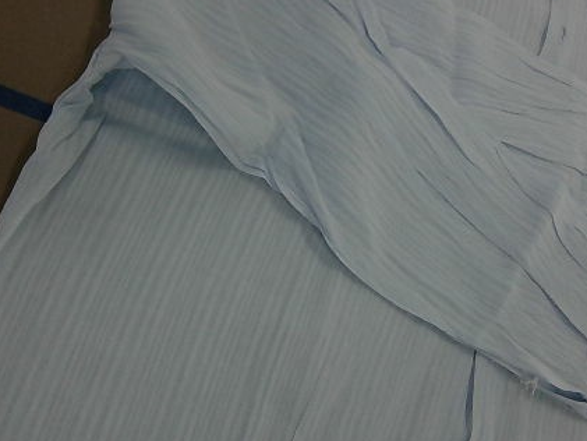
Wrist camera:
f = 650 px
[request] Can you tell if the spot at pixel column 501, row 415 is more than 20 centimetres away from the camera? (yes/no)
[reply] yes
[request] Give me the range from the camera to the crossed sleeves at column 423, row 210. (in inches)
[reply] ~15.2 inches
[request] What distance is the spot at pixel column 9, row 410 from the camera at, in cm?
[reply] ~28.3 centimetres
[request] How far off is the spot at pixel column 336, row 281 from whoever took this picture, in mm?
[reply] ~357 millimetres
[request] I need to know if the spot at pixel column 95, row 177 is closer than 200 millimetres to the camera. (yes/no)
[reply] no
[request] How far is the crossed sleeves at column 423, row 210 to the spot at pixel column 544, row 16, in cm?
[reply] ~18.4 centimetres
